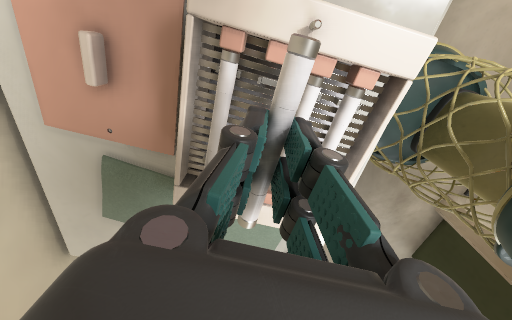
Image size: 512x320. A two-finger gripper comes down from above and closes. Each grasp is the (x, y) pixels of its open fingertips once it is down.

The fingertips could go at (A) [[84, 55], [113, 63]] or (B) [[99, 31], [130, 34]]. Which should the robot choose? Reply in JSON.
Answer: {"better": "A", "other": "finger_hits_object"}

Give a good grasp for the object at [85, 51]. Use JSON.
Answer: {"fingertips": [[80, 56], [118, 57]]}

